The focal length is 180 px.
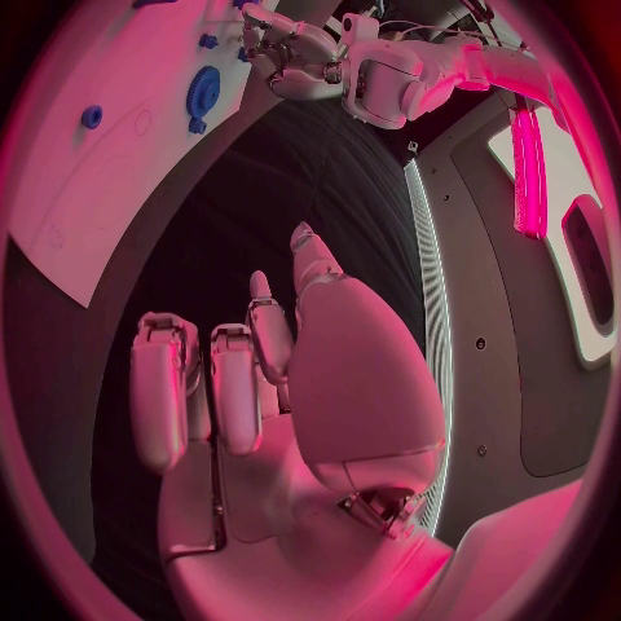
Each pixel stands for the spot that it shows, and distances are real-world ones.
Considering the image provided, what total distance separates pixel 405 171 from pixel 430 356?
2.77 meters

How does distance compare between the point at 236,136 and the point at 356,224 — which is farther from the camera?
the point at 356,224

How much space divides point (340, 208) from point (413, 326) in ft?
2.72

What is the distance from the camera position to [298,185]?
782 mm

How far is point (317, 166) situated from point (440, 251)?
137.3 cm

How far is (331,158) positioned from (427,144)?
8.965 feet

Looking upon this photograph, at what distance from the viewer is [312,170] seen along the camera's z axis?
34.70 inches

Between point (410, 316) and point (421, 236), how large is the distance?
1.05 meters

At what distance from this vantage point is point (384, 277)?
3.391ft

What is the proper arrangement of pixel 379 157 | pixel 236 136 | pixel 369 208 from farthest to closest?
pixel 379 157 → pixel 369 208 → pixel 236 136

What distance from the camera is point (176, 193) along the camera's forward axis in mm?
235

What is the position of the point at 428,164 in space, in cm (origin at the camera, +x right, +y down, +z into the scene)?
(194.0, -184.4, 200.1)

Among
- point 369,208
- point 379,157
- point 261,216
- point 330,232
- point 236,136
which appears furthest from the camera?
point 379,157

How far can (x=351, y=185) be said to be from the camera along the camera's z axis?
109.2 centimetres

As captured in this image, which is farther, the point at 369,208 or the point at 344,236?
the point at 369,208

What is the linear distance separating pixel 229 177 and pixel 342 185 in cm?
73.7

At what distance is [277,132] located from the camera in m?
0.80

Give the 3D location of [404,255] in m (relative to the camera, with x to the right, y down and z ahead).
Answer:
(0.832, -0.372, 1.325)

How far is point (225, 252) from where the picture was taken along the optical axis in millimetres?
513

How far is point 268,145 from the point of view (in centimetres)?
73.5

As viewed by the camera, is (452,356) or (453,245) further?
(453,245)

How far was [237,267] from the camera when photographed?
1.726ft

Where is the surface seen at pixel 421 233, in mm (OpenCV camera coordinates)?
(1328, -710, 1697)
